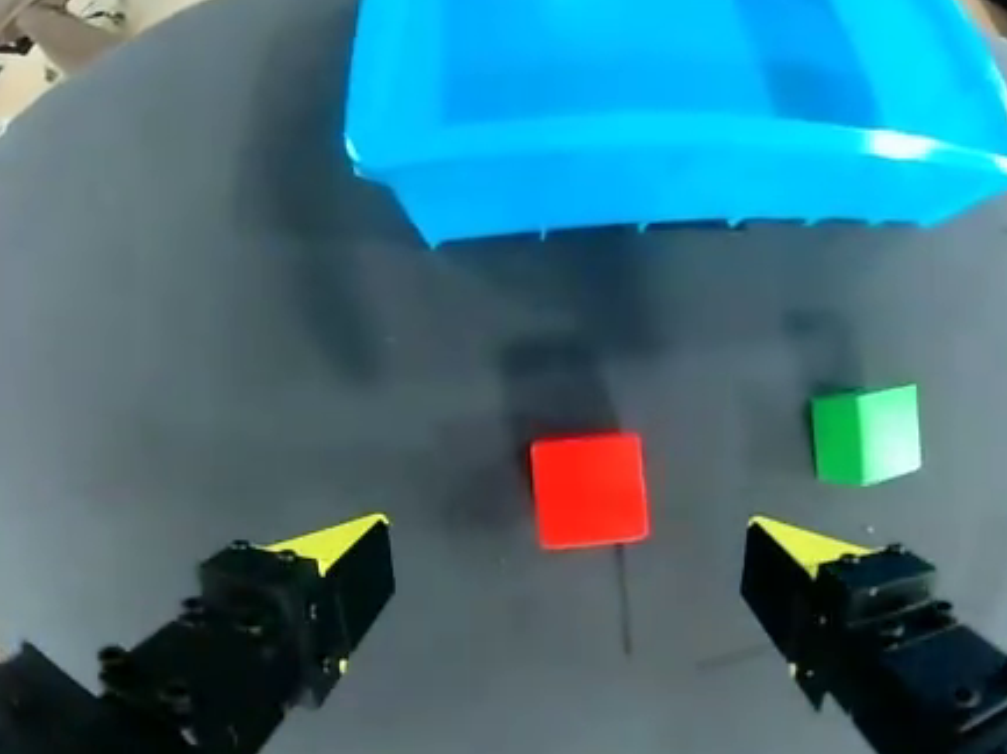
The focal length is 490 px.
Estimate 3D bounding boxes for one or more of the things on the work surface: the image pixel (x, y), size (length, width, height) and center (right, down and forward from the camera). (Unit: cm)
green cube: [861, 438], [3.0, 3.0, 2.9], [12.2, 2.2, 13.4] cm

